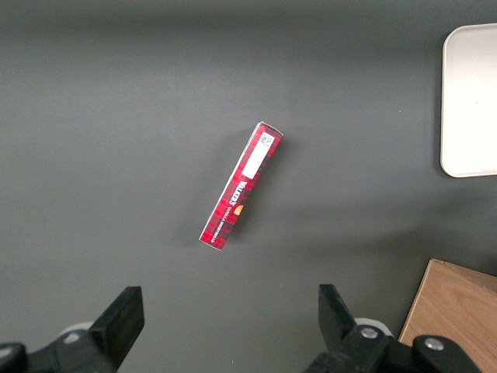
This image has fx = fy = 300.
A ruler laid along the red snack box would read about 0.213 metres.
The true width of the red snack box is 0.041 metres.
